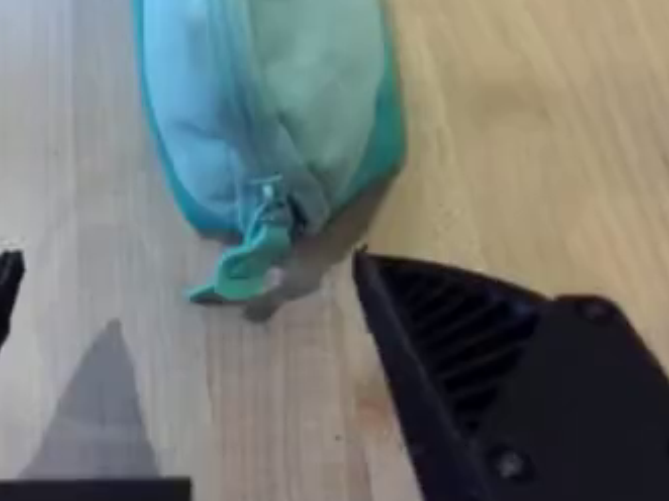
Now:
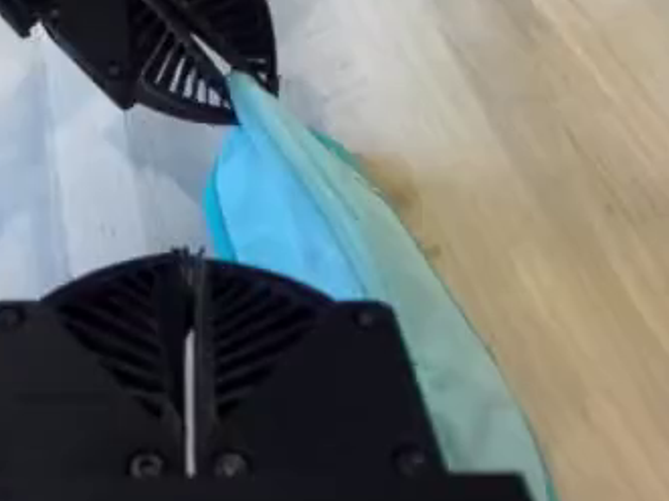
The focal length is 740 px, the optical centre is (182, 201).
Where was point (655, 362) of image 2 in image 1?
out of view
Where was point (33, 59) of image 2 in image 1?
out of view
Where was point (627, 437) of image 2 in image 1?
[543, 47]
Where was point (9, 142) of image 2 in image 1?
out of view
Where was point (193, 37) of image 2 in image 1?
out of view
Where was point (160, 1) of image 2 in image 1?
out of view
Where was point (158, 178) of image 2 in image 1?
out of view
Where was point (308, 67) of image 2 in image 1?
out of view
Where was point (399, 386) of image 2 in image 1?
on the gripper
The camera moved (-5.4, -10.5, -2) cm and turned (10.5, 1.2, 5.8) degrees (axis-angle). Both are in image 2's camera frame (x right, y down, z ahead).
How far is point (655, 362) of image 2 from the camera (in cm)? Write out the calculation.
Match in image 1: out of view, so can't triangulate
Depth by eye ~ 28.4 cm
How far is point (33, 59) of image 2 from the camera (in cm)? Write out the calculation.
Match in image 1: out of view, so can't triangulate
Depth by eye ~ 49.4 cm
